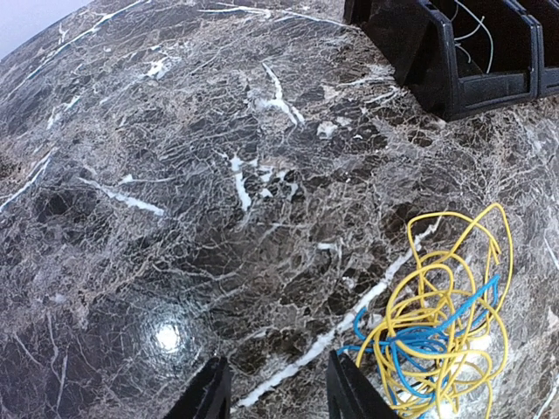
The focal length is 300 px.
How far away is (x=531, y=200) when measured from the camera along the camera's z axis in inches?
6.88

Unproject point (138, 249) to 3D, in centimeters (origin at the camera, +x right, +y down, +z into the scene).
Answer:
(-8.5, 2.4, 17.6)

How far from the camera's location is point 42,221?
7.36 inches

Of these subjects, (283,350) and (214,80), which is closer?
(283,350)

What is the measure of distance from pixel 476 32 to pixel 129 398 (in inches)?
15.77

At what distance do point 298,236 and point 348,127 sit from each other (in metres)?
0.086

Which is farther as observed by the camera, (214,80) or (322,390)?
(214,80)

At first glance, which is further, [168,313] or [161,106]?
[161,106]

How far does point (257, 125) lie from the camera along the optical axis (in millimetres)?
204

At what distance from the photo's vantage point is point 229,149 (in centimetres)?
19.8

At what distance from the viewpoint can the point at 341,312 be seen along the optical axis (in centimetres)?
15.8

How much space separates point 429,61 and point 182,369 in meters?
0.254

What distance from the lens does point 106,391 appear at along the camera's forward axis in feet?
0.472

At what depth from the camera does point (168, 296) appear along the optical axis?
0.166m

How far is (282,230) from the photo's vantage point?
0.177 meters

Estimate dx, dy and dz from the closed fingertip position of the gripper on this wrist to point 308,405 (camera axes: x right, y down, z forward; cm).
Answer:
(1.8, 5.3, 4.8)

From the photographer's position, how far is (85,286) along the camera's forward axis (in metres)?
0.168

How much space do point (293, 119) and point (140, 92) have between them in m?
0.133

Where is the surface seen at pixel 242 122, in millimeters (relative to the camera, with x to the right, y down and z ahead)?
(-21, -62, 206)

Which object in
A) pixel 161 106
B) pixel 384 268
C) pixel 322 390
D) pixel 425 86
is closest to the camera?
pixel 322 390

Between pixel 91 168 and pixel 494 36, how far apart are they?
1.181ft

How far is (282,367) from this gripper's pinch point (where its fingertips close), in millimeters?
65

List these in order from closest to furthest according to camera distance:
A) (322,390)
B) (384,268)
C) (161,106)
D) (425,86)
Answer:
(322,390)
(384,268)
(425,86)
(161,106)

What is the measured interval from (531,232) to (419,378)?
0.140 meters

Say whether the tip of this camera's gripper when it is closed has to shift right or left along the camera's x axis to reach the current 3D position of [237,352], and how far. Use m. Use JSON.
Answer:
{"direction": "left", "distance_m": 0.022}

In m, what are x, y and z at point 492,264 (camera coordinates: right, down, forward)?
(0.147, 0.036, 0.161)

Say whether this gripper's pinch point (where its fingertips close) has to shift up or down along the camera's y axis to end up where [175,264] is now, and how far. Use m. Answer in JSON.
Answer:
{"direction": "up", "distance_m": 0.022}
